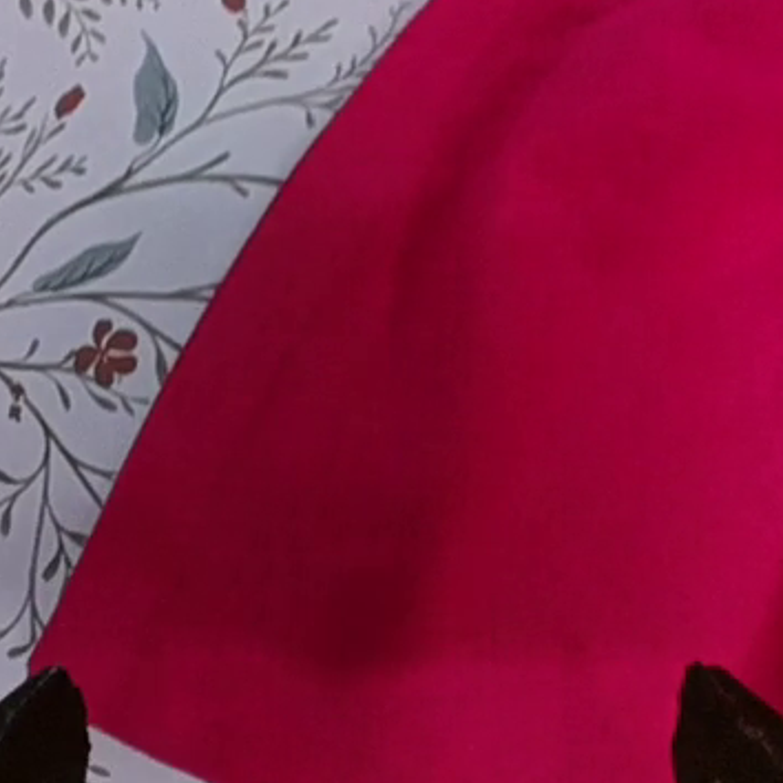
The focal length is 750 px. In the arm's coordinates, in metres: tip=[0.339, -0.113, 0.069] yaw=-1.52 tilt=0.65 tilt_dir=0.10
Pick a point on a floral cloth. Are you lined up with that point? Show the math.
Floral cloth: at (38, 54)
Going straight down, the gripper lands at: (391, 636)
Error right in the image ≈ -0.096 m
Error up in the image ≈ 0.144 m
Image right, in the arm's axes = (cos(yaw), sin(yaw)) = (cos(-1.52), sin(-1.52)) = (0.051, -0.999)
Image up, in the arm's axes = (-sin(yaw), cos(yaw)) = (0.999, 0.051)
Move = error right · image right + error up · image up = -0.096 · (0.051, -0.999) + 0.144 · (0.999, 0.051) = (0.139, 0.103) m
New position = tip + move = (0.339, -0.113) + (0.139, 0.103) = (0.478, -0.010) m
Length of the move = √(0.139² + 0.103²) = 0.173 m
Lined up (within 0.02 m)? 0.173 ≥ 0.02, so no
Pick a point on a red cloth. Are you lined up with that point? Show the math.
Red cloth: at (653, 341)
Going straight down, the gripper lands at: (391, 636)
Error right in the image ≈ 0.057 m
Error up in the image ≈ 0.062 m
Image right, in the arm's axes = (cos(yaw), sin(yaw)) = (cos(-1.52), sin(-1.52)) = (0.051, -0.999)
Image up, in the arm's axes = (-sin(yaw), cos(yaw)) = (0.999, 0.051)
Move = error right · image right + error up · image up = 0.057 · (0.051, -0.999) + 0.062 · (0.999, 0.051) = (0.065, -0.054) m
New position = tip + move = (0.339, -0.113) + (0.065, -0.054) = (0.404, -0.167) m
Length of the move = √(0.065² + (-0.054)²) = 0.085 m
Lined up (within 0.02 m)? 0.085 ≥ 0.02, so no
